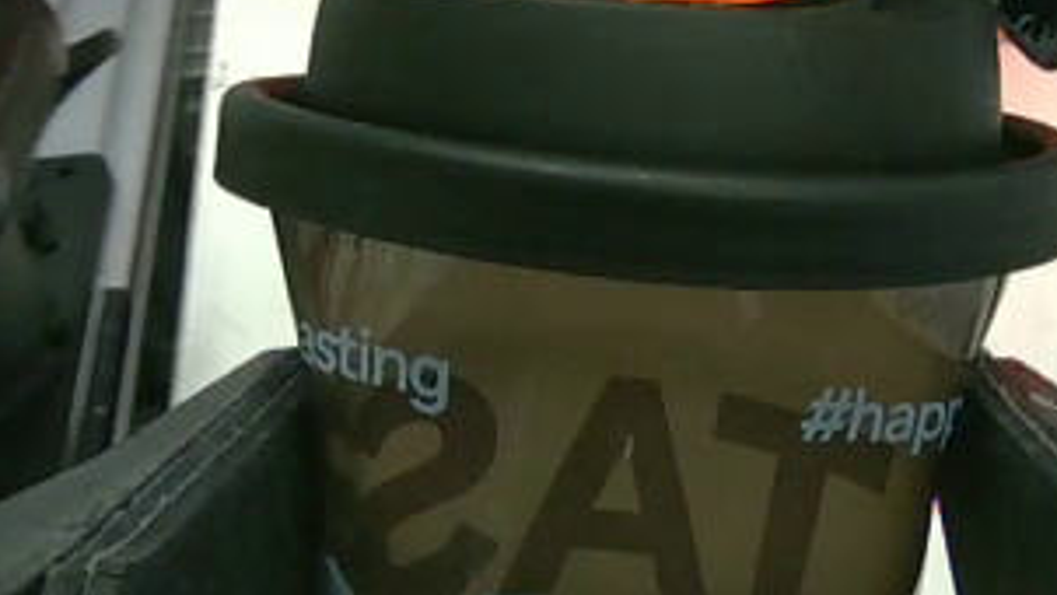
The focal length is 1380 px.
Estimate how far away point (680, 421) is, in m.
0.11
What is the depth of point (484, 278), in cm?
10.9
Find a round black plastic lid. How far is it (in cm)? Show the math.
Pixel: (820, 141)
Endpoints: (645, 4), (651, 277)
Apparent span = sqrt((651 - 645)^2 + (277 - 4)^2) = 273 px
Physical span ≈ 2.2 cm
Depth = focal length * physical span / apparent span = 1380 * 2.2 / 273 = 11.1 cm
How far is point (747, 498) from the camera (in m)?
0.12
